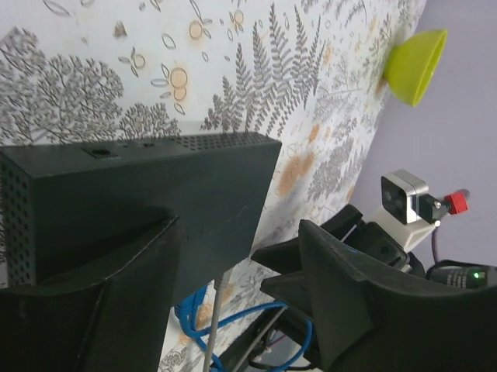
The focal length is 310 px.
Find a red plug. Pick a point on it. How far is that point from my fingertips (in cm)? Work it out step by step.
Where the fingertips would meet: pixel (239, 225), depth ≈ 14.9 cm
Red plug: pixel (458, 204), depth ≈ 26.6 cm
Forward = object depth − fingertip depth = 26.6 − 14.9 = 11.7 cm
Right of the fingertips ≈ 19.3 cm
Down from the fingertips ≈ -0.4 cm
Straight-line distance = √(forward² + right² + down²) = √(11.7² + 19.3² + (-0.4)²) = 22.6 cm
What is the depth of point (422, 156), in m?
0.59
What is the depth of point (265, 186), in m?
0.22
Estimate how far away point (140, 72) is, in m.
0.13
